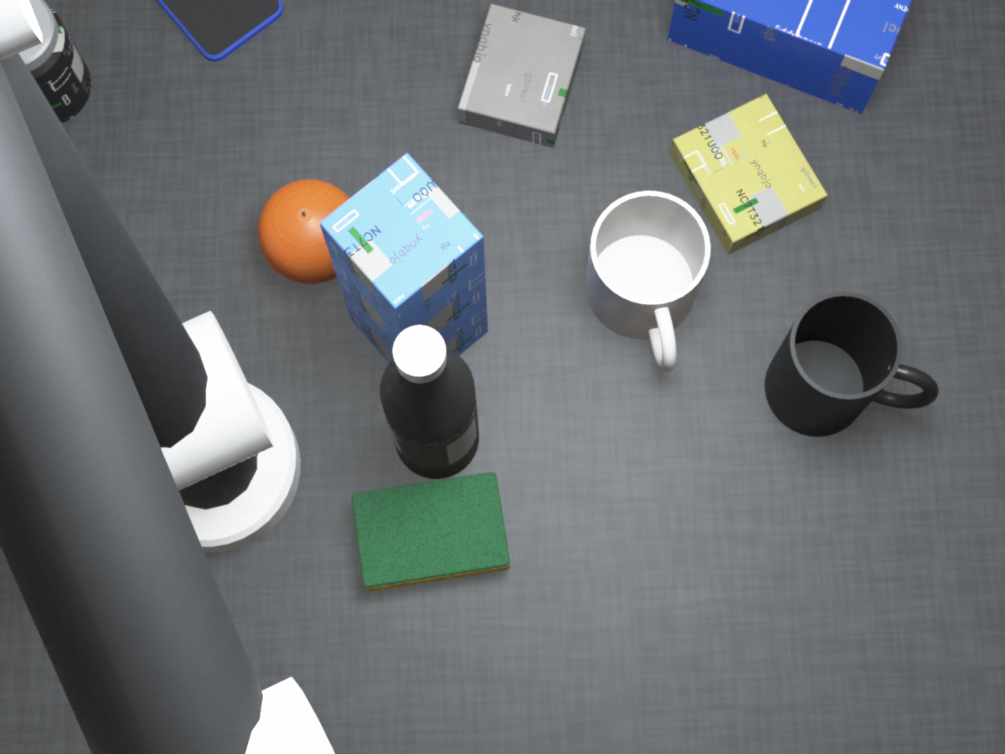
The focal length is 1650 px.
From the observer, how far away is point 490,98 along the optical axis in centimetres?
120.6

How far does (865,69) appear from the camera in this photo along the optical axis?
1167mm

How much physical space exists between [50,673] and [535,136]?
512 mm

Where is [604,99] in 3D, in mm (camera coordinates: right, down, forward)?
(76, -207, 1237)

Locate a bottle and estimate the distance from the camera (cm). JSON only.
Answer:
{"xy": [430, 405], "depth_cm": 100.2}

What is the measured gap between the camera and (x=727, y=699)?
112.5cm

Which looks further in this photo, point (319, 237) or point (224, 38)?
point (224, 38)

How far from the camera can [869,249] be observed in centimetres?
120.6

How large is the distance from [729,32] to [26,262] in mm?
717

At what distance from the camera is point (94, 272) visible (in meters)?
0.779

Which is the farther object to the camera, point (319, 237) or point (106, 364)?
point (319, 237)

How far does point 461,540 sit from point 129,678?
51.8 cm

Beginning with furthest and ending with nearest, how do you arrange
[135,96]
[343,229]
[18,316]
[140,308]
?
[135,96] → [343,229] → [140,308] → [18,316]

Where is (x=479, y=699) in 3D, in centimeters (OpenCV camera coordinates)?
(-1.6, 21.9, 112.6)

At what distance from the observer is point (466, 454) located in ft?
3.713

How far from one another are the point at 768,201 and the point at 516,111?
0.193 meters

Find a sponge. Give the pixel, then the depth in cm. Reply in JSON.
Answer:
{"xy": [430, 531], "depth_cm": 112.8}

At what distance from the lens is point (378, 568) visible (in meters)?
1.122

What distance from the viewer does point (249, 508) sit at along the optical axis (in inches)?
44.28
